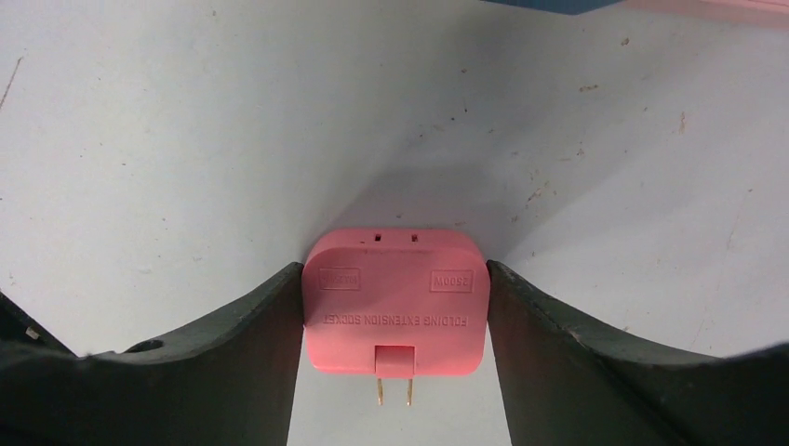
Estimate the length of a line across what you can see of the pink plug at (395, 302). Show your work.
Physical size ≈ 5.3 cm
Edges: (394, 377), (397, 228)
Size in pixels = √((397 − 394)² + (377 − 228)²) = 149 px
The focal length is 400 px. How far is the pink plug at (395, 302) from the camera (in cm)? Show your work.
Depth = focal length × physical size / size in pixels = 400 × 5.3 / 149 = 14.2 cm
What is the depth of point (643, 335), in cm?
16.9
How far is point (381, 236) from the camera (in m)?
0.139
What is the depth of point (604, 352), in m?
0.067
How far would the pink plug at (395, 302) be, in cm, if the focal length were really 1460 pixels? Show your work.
Depth = focal length × physical size / size in pixels = 1460 × 5.3 / 149 = 51.9 cm
